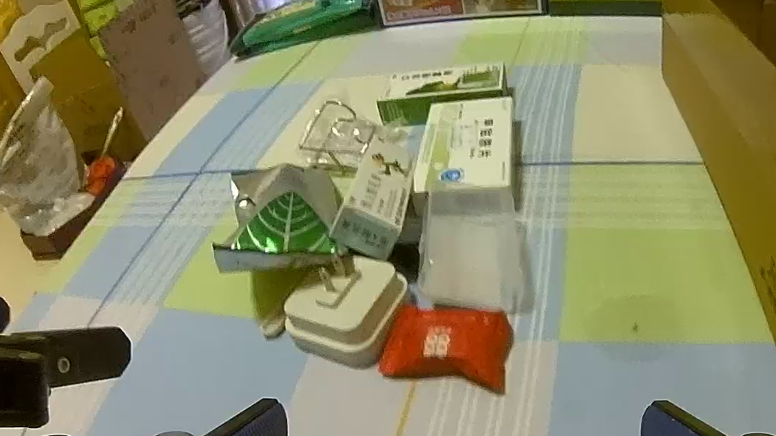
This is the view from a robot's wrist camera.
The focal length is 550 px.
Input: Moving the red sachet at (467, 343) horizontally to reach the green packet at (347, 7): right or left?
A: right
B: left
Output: B
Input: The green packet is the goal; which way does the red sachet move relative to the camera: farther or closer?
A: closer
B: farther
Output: B
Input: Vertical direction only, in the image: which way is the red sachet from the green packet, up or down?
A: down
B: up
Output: A
